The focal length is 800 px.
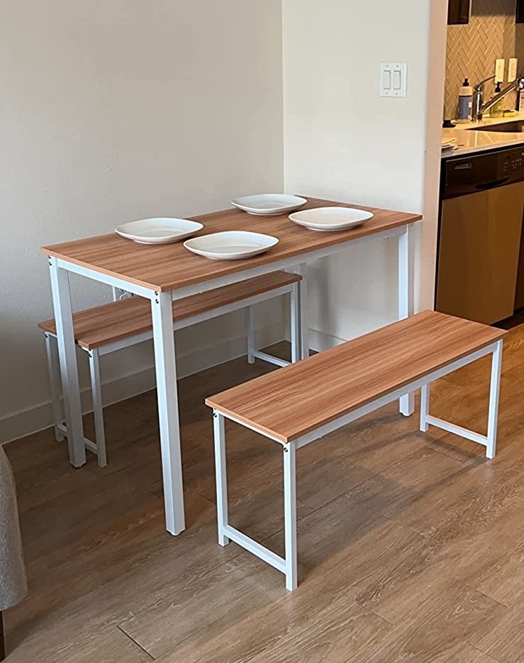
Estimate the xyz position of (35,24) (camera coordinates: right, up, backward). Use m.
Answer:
(-0.73, 1.00, -2.60)

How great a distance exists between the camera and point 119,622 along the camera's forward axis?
199 cm

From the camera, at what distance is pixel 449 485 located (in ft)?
8.34

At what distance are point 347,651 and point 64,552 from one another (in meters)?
0.86

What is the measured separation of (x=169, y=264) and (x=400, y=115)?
1.20 m

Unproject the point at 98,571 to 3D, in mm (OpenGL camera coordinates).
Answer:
(-444, -654, -2182)

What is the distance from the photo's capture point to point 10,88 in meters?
2.60

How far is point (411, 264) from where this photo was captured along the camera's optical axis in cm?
280

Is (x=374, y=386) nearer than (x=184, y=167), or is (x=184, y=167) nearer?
(x=374, y=386)

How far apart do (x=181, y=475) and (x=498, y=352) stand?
108cm

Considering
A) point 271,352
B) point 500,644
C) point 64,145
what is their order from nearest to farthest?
point 500,644 < point 64,145 < point 271,352

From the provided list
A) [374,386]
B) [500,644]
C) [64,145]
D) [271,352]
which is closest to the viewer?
[500,644]

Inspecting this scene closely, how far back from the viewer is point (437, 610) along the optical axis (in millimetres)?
1990

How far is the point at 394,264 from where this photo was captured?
10.5 ft

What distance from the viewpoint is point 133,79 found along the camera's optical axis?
290 cm

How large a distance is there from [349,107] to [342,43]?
238 millimetres

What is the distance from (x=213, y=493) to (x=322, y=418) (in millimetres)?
664

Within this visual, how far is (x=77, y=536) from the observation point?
2.34 m

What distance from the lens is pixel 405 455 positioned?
2.73m

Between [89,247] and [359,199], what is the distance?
1.20 m

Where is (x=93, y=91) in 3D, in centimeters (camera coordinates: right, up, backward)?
(-59, 84, -281)

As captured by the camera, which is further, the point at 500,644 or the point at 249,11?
the point at 249,11

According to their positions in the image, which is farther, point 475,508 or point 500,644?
point 475,508
